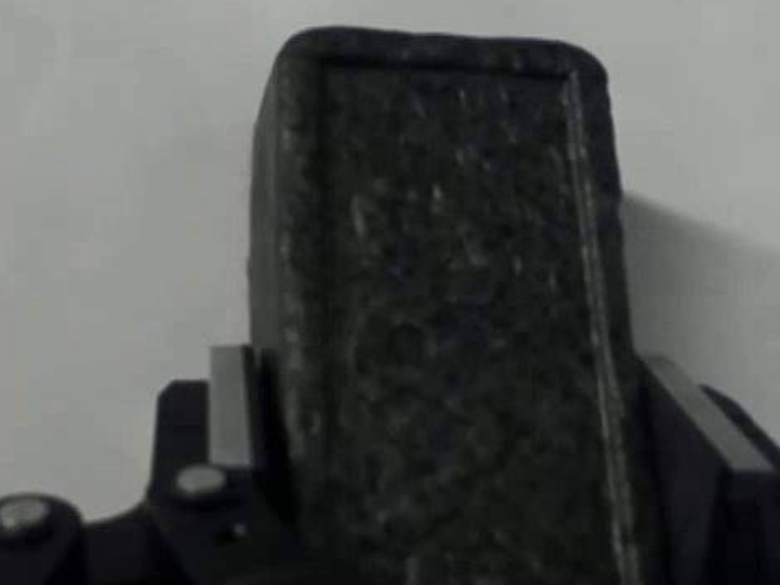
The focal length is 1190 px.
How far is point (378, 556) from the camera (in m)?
0.14
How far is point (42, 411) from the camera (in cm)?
18.1
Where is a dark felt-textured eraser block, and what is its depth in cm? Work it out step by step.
Pixel: (434, 213)
Edges: (264, 374), (629, 331)
Size in pixels = √((629 - 264)² + (374 - 331)²) = 368 px
True size ≈ 4.7 cm
Depth = focal length · true size / size in pixels = 1190 · 4.7 / 368 = 15.2 cm
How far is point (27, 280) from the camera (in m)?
0.19
